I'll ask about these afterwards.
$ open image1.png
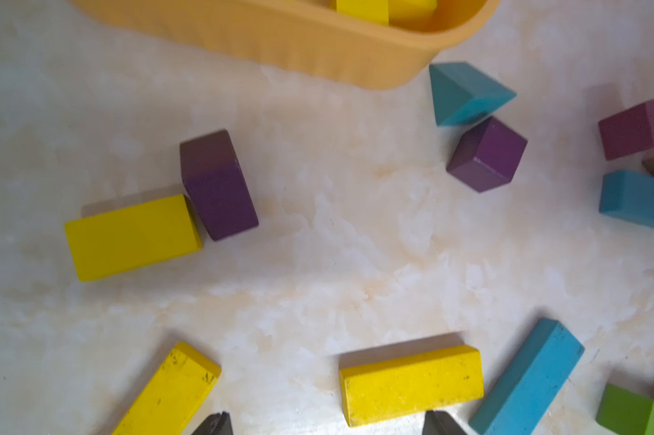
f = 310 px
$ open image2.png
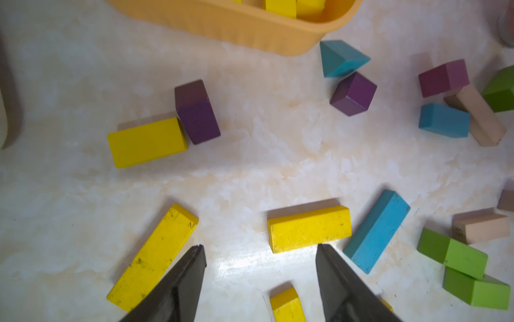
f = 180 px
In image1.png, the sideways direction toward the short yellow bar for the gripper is left.
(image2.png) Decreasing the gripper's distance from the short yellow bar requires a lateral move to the left.
